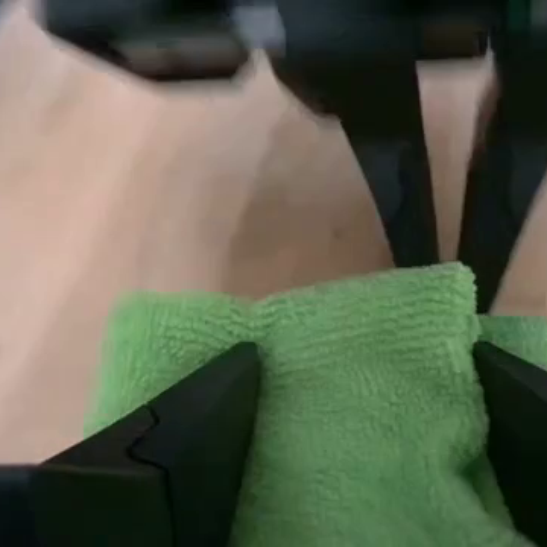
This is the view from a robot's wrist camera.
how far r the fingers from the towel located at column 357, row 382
~11 mm
